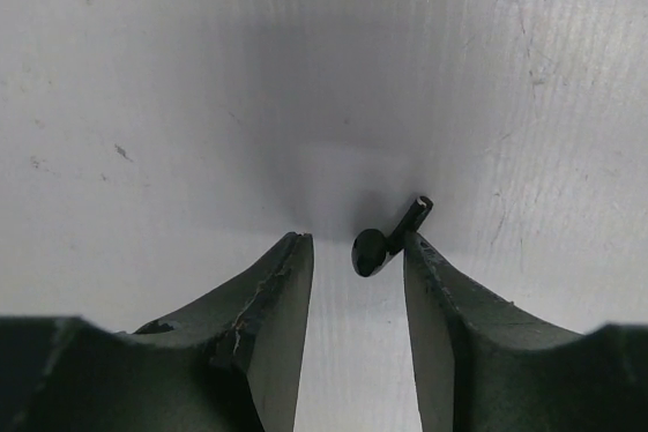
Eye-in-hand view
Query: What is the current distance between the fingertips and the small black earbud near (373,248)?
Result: 0.7cm
